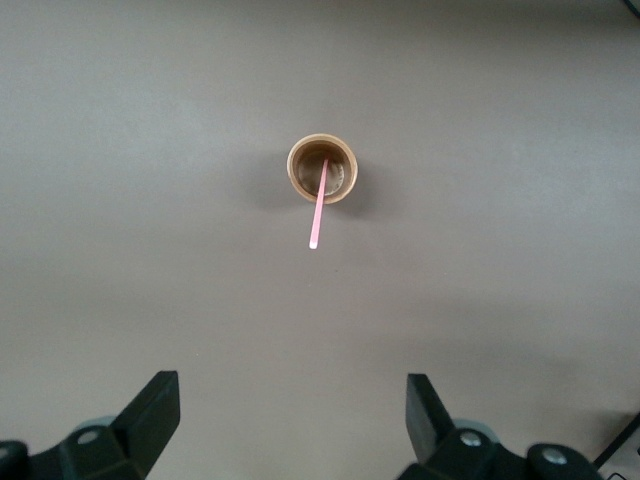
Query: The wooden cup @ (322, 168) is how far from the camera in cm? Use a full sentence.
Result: Seen from the camera, the wooden cup @ (322, 168) lies at a depth of 56.6 centimeters.
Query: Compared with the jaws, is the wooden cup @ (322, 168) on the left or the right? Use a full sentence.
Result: To center on the wooden cup @ (322, 168), the arm must translate right.
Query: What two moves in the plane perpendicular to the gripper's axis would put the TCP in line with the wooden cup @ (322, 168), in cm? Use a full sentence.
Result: Move the gripper 1.5 centimeters to the right and 11.9 centimeters up.
